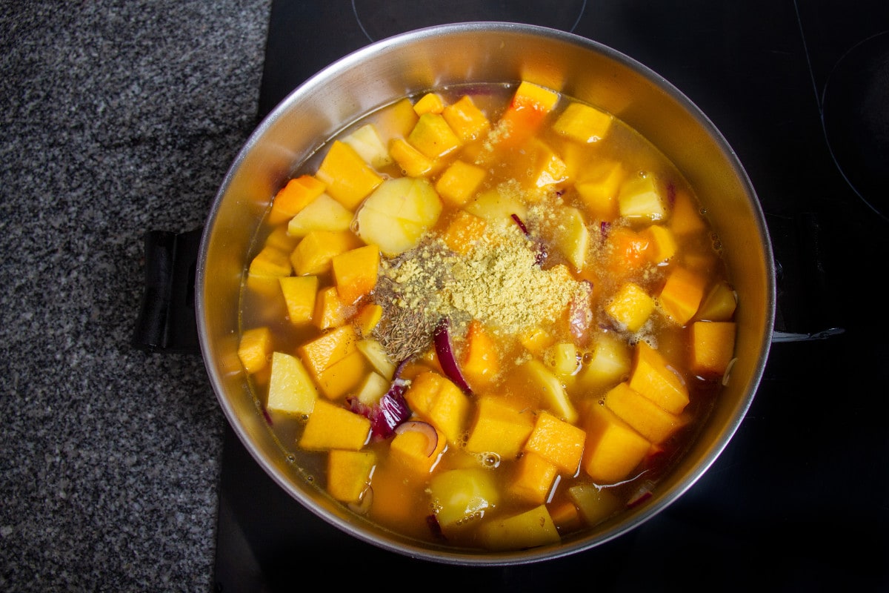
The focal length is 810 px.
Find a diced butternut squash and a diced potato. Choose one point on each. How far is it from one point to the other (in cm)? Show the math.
Diced butternut squash: pixel (610, 446), depth: about 36.6 cm
Diced potato: pixel (519, 531), depth: about 36.2 cm
Offset across the image: about 5.5 cm
Depth offset = 36.6 - 36.2 = 0.4 cm
Straight-line distance = sqrt(offset across the image^2 + depth offset^2) = sqrt(5.5^2 + 0.4^2) = 5.5 cm
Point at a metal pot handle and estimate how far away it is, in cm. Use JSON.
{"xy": [169, 293], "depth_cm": 38.2}
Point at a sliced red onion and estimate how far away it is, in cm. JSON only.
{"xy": [449, 356], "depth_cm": 37.6}
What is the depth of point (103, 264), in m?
0.437
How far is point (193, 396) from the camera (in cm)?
41.6
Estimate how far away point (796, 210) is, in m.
0.412
